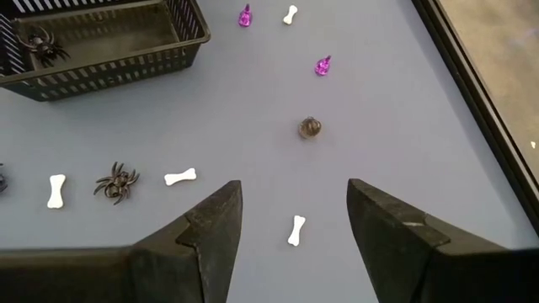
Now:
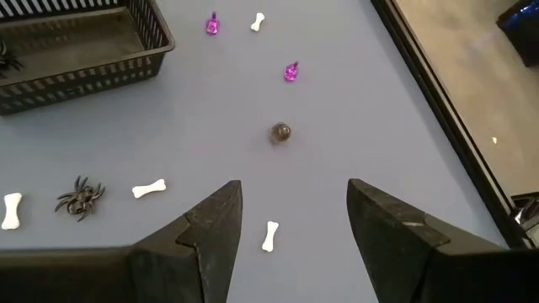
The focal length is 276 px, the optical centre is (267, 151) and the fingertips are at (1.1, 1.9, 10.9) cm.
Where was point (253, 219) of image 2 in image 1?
[282, 212]
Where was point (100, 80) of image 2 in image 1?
[138, 69]
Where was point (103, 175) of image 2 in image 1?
[138, 162]
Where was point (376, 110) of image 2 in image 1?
[409, 108]
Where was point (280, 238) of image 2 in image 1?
[307, 233]
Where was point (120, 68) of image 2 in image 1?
[157, 58]
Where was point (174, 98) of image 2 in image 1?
[207, 89]
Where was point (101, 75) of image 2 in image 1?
[139, 64]
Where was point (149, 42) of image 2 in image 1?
[184, 33]
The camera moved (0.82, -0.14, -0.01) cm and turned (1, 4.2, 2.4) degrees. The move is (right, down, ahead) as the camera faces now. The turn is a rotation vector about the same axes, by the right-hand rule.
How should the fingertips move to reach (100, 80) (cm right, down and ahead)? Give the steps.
Same point in image 1: (138, 69)
Lens distortion: small
With the camera's turn undone = (138, 69) rotated by (-1, -4.2, -2.4) degrees = (110, 77)
Disparity in x = 110 - 100 = 10 px
Pixels from centre = 110 - 267 = -157 px
Depth = (focal length · move right - pixels from centre · move ahead) / disparity = (276 · 0.82 - (-157) · (-0.01)) / 10 = (226.32 - 1.57) / 10 = 224.75 / 10 = 22.5 cm
Right of the camera ≈ -13.8 cm
Down from the camera ≈ -5.9 cm
Offset = (right, down, depth) - fingertips = (-13.8, -5.9, 22.5) - (1.1, 1.9, 10.9) = (-14.9, -7.8, 11.6) cm
Is that point where the fingertips would close? no
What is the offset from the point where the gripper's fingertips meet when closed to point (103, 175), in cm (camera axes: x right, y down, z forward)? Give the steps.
Same point in image 1: (138, 162)
Lens distortion: small
With the camera's turn undone = (138, 162) rotated by (-1, -4.2, -2.4) degrees = (113, 173)
Disparity in x = 113 - 103 = 10 px
Pixels from centre = 113 - 267 = -154 px
Depth = (focal length · move right - pixels from centre · move ahead) / disparity = (276 · 0.82 - (-154) · (-0.01)) / 10 = (226.32 - 1.54) / 10 = 224.78 / 10 = 22.5 cm
Right of the camera = (x - centre x) · depth / focal length = (103 - 267) · 22.5 / 276 = -13.4 cm
Down from the camera = (y - centre y) · depth / focal length = (175 - 151) · 22.5 / 276 = 2.0 cm
Offset = (right, down, depth) - fingertips = (-13.4, 2.0, 22.5) - (1.1, 1.9, 10.9) = (-14.5, 0.1, 11.6) cm
Is that point where the fingertips would close? no
